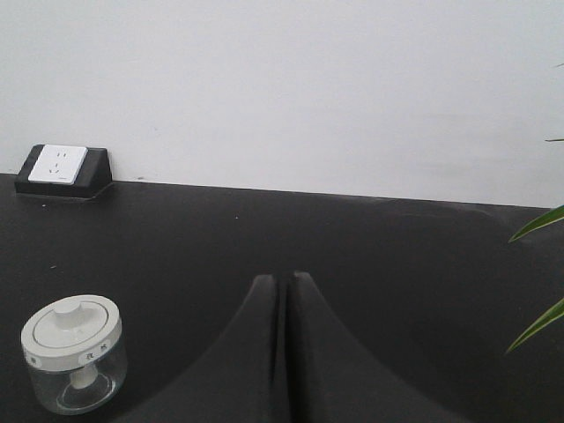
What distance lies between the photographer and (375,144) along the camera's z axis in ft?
2.634

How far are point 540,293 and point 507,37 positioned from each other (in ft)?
1.319

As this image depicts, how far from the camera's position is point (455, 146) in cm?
79.4

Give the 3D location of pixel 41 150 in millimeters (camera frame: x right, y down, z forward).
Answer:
(-464, -90, 846)

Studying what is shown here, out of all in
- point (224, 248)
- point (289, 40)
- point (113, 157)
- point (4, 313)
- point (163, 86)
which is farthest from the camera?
point (113, 157)

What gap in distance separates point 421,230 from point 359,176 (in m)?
0.165

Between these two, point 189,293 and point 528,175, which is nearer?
point 189,293

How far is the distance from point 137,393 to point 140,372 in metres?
0.026

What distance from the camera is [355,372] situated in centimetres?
7.3

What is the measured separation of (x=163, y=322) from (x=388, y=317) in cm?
26.7

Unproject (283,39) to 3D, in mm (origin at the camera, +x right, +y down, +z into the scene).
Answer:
(0, -265, 734)

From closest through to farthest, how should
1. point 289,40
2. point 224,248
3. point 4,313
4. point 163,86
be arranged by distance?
1. point 4,313
2. point 224,248
3. point 289,40
4. point 163,86

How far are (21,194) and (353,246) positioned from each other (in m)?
0.610

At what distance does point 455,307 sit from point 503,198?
1.208 ft

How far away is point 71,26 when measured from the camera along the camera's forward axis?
75.3 centimetres

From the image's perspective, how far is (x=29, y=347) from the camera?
36.3 cm

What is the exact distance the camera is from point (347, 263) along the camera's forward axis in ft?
2.081

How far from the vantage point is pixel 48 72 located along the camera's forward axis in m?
0.796

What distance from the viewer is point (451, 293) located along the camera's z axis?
57.9 cm

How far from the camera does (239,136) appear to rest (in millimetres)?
819

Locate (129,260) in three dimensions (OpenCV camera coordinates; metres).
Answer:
(-0.218, 0.090, 0.623)

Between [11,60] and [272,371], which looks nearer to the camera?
[272,371]

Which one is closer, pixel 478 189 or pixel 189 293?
pixel 189 293
